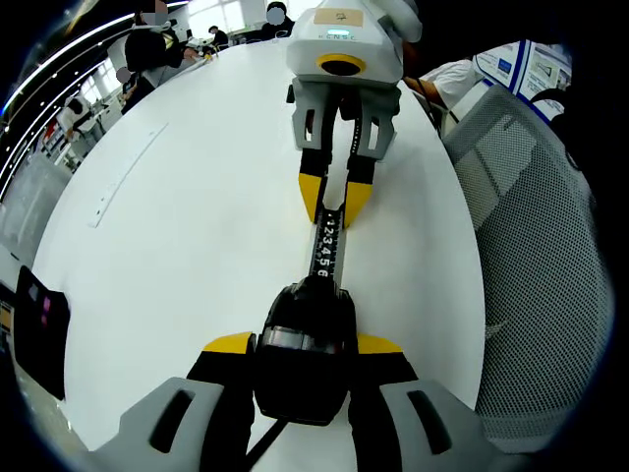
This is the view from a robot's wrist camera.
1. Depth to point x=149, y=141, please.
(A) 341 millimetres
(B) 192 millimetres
A
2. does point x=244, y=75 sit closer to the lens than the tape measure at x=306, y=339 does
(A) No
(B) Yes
A
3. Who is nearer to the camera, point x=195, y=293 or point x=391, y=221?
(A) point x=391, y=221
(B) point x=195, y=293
B
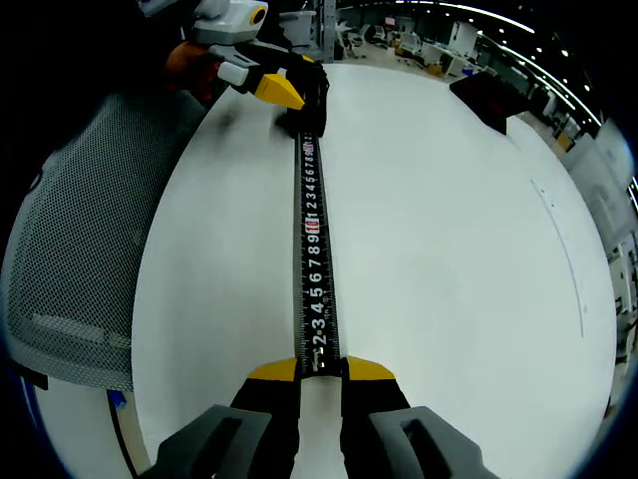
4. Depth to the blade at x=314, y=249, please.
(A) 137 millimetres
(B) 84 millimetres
A
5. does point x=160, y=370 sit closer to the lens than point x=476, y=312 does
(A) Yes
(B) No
A
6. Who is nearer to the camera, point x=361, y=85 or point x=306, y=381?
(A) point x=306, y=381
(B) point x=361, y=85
A
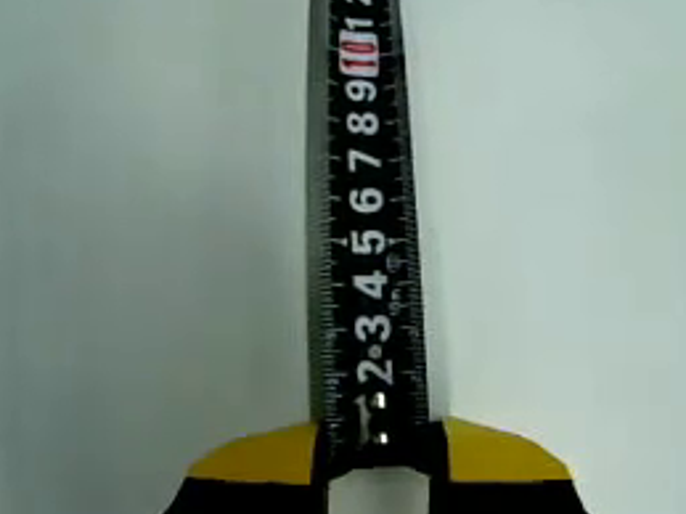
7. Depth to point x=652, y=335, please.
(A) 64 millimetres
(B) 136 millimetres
B
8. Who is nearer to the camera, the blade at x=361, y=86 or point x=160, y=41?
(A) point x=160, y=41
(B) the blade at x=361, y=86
B
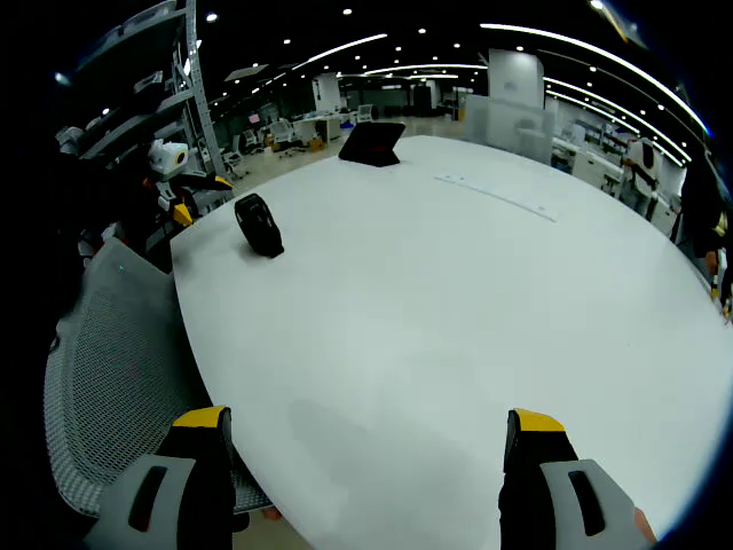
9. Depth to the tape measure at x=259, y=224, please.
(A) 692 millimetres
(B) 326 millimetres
B
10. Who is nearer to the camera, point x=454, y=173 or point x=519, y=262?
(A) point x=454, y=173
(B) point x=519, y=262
B
